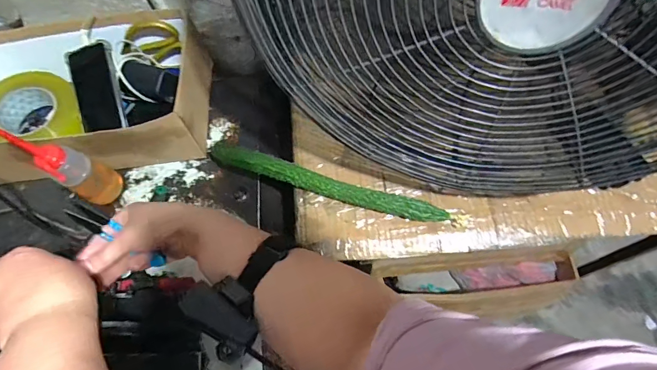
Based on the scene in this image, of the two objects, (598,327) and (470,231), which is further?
(598,327)

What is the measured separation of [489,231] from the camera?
1.461 feet

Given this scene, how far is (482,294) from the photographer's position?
0.743 meters

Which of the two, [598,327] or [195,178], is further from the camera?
[598,327]

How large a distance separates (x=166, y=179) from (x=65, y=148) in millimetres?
130

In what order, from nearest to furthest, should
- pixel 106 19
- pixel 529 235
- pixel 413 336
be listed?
pixel 413 336, pixel 529 235, pixel 106 19

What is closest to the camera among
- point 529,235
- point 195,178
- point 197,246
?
point 197,246

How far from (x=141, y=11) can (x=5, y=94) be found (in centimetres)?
24.0

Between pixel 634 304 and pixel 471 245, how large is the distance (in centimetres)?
100.4

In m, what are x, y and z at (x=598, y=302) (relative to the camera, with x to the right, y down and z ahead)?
(0.807, 0.351, 1.118)

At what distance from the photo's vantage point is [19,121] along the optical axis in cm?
56.7

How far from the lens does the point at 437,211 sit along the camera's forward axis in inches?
17.05

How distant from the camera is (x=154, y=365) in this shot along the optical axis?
40.2cm

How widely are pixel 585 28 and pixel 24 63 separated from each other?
0.729m

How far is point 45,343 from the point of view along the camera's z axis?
249mm

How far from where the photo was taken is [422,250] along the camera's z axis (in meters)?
0.444

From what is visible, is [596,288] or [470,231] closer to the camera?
[470,231]

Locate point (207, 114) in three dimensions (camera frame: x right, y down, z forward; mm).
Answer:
(-189, -110, 587)

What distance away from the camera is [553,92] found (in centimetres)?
29.0

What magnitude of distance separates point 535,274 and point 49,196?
0.888m

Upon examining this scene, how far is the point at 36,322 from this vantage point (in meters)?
0.261

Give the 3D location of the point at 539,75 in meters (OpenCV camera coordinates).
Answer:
(0.158, -0.081, 0.280)

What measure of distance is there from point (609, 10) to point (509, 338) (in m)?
0.213
